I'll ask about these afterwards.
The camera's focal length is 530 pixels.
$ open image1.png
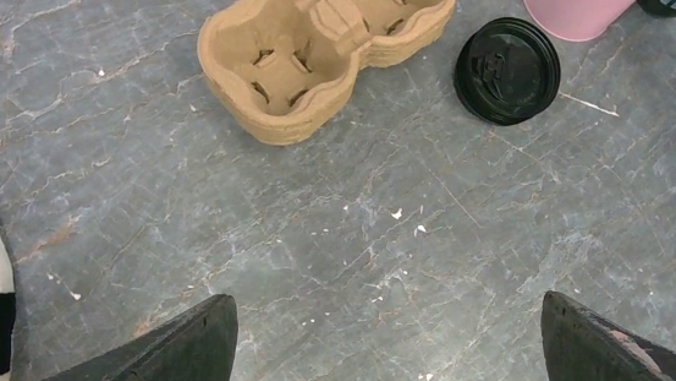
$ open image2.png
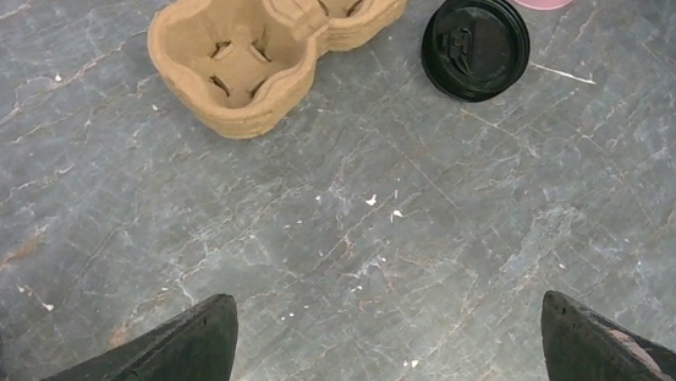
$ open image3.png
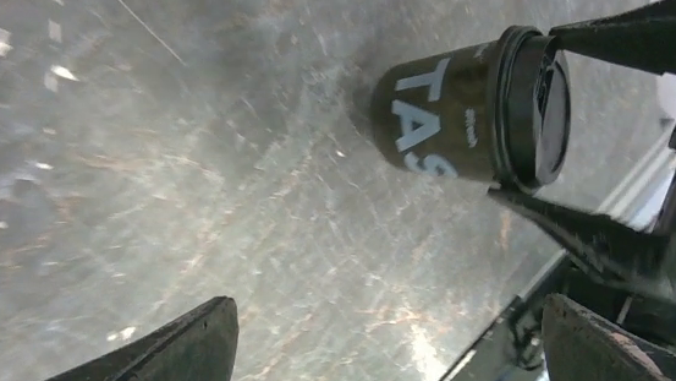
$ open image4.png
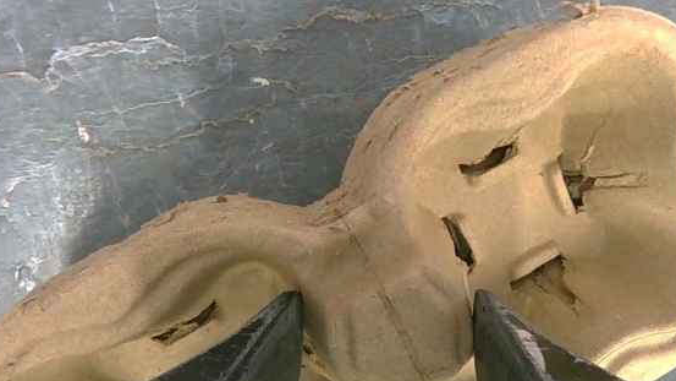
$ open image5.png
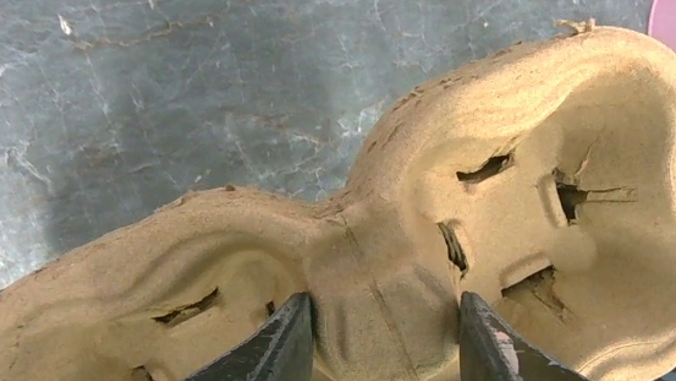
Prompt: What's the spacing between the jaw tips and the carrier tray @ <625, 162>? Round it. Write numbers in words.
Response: Nine centimetres

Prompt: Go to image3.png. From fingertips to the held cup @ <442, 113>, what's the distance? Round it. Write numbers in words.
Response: Sixteen centimetres

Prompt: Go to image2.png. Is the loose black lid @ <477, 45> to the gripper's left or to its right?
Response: Right

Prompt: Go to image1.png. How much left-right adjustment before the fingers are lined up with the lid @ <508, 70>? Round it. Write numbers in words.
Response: Right by eleven centimetres

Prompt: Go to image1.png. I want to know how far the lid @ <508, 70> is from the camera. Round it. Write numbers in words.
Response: Forty-eight centimetres

